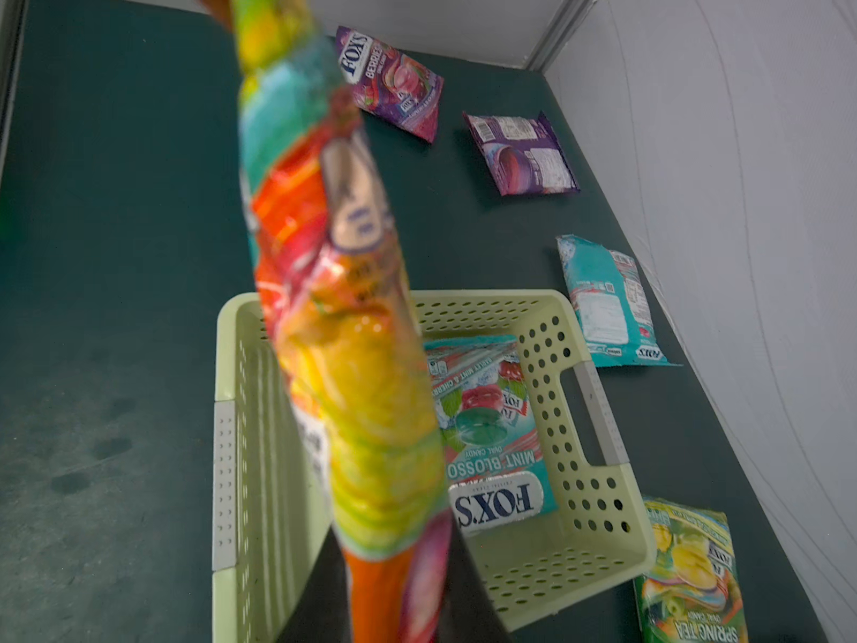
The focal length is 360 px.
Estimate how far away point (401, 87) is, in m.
0.499
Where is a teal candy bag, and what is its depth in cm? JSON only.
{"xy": [602, 275], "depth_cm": 46.5}
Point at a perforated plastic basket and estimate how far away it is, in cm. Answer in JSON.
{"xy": [552, 559], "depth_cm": 30.9}
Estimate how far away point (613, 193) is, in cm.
61.3
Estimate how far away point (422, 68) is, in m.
0.522
